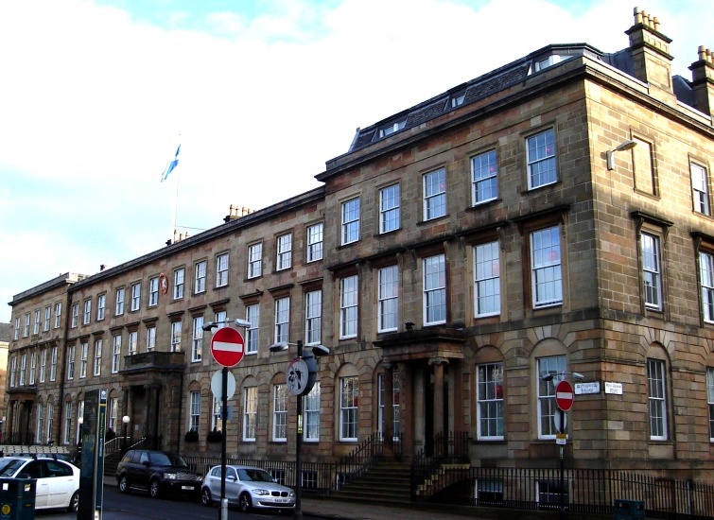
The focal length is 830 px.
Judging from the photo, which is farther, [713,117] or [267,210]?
[267,210]

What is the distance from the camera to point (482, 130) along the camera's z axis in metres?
28.4

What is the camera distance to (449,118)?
29.6 meters

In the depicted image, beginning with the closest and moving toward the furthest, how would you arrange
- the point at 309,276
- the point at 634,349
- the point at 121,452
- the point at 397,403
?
the point at 634,349 < the point at 397,403 < the point at 309,276 < the point at 121,452

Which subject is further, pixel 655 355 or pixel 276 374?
pixel 276 374

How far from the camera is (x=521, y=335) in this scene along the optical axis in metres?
25.9

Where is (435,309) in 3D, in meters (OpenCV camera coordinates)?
(2.77, 1.75, 29.12)

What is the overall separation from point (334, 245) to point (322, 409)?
22.2ft

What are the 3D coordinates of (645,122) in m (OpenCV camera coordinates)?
(9.47, -4.52, 27.11)

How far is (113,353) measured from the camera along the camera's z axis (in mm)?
52219

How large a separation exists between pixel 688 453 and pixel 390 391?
10086mm

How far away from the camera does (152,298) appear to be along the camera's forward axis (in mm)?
49094

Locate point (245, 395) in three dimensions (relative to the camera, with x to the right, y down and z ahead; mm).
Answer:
(-5344, 6498, 39531)

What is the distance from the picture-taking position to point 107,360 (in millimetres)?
52625

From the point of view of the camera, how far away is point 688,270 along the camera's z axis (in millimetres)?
27328

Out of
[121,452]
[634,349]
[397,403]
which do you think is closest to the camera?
[634,349]

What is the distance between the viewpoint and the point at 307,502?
28.6m

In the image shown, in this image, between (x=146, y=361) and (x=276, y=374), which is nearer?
(x=276, y=374)

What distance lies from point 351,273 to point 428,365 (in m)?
6.65

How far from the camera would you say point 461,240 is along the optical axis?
92.6 feet

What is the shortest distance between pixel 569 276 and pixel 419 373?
6892 millimetres

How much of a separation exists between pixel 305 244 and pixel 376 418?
9892mm

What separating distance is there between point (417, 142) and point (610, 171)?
25.9 feet
